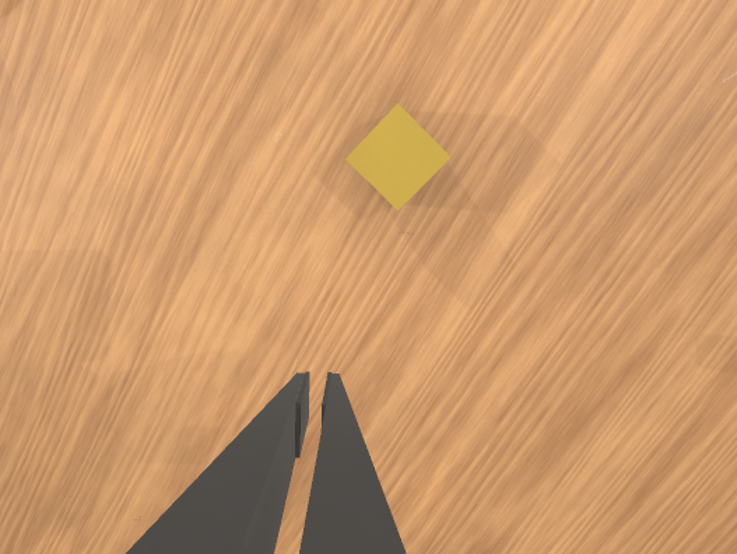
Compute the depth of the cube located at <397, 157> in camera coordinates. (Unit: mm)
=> 185 mm
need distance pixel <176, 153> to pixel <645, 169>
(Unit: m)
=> 0.20 m
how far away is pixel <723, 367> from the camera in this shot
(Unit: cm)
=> 23 cm
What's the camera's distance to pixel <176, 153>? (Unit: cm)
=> 22 cm
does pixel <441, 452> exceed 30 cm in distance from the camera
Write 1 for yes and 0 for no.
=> 0
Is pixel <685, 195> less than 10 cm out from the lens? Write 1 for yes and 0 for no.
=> 0
